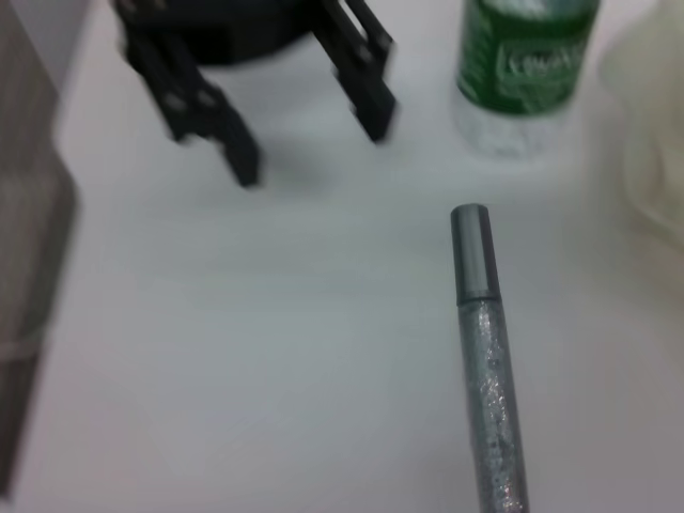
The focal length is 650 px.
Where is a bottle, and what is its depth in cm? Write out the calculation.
Location: (524, 47)
Endpoints: (458, 68), (577, 81)
Apparent span = √((577 − 458)² + (81 − 68)²) = 120 px
Physical span ≈ 5.4 cm
Distance = focal length × physical span ÷ apparent span = 650 × 5.4 ÷ 120 = 29.3 cm
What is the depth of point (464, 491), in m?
0.239
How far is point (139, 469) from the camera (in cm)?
24.9
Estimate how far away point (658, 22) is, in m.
0.302
